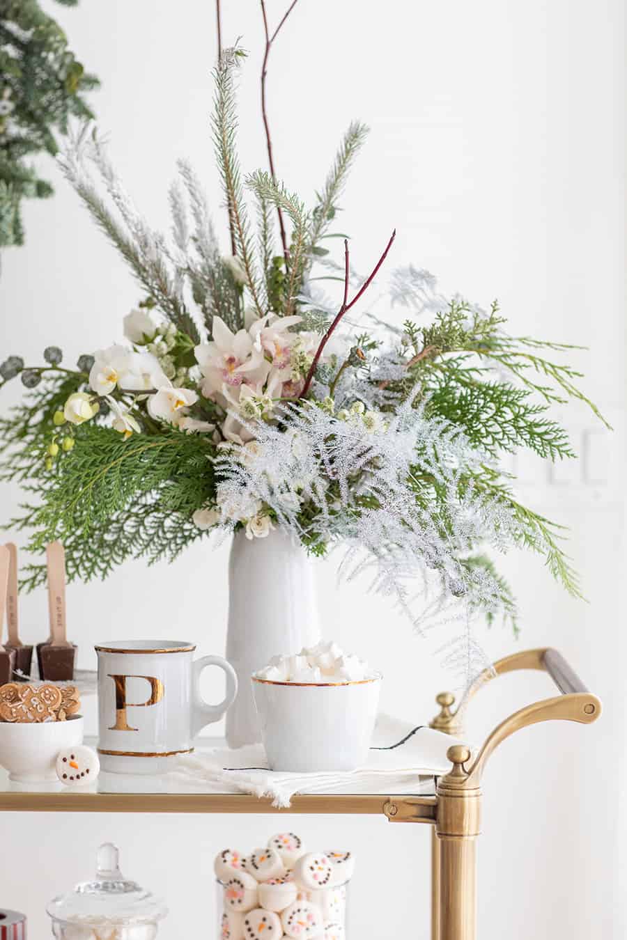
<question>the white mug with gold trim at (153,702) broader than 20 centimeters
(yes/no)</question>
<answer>No.</answer>
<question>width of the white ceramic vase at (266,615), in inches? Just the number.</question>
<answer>3.1</answer>
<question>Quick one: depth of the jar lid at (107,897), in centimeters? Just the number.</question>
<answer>142.5</answer>
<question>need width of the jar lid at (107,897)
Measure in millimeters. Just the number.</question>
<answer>94</answer>
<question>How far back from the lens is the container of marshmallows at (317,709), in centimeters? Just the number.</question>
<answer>127.4</answer>
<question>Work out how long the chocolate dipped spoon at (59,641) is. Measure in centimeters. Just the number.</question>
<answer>12.2</answer>
